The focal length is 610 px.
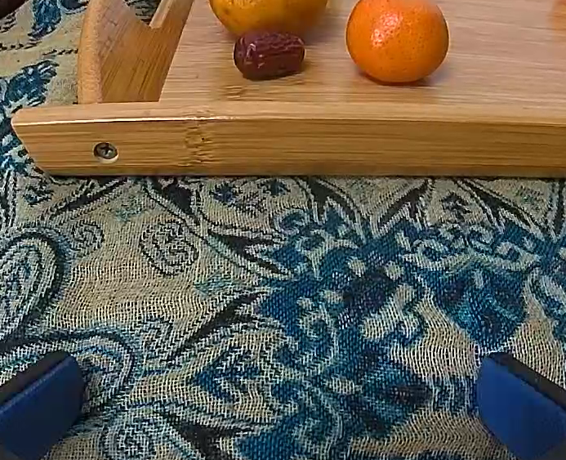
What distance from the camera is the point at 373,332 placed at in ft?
0.528

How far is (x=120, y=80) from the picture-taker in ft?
0.707

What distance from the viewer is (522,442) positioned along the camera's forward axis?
11.2 cm

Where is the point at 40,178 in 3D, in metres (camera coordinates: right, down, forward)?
(-0.085, -0.018, 0.203)

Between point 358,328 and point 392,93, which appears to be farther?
point 392,93

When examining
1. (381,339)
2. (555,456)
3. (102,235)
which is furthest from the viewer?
(102,235)

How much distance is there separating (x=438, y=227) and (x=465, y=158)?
28 millimetres

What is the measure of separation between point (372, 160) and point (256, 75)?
0.069 metres

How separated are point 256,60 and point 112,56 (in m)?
0.057

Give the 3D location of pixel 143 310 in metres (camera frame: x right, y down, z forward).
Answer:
(-0.039, 0.022, 0.166)

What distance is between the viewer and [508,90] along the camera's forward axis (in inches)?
9.64

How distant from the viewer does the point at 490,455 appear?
136mm

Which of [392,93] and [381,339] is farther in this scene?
[392,93]

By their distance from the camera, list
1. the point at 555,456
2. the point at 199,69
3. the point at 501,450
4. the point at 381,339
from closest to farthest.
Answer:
1. the point at 555,456
2. the point at 501,450
3. the point at 381,339
4. the point at 199,69

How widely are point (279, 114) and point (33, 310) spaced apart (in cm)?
9.6

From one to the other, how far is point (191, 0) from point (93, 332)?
0.722 feet

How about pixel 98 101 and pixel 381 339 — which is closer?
pixel 381 339

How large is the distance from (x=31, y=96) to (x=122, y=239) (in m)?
0.103

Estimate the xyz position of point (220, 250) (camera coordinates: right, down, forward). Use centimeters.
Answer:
(-1.9, 0.6, 18.3)

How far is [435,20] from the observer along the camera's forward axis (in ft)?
0.749

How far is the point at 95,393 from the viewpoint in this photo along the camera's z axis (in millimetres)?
146

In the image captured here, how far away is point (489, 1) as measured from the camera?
1.089 ft

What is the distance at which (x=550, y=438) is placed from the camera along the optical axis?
3.93 inches
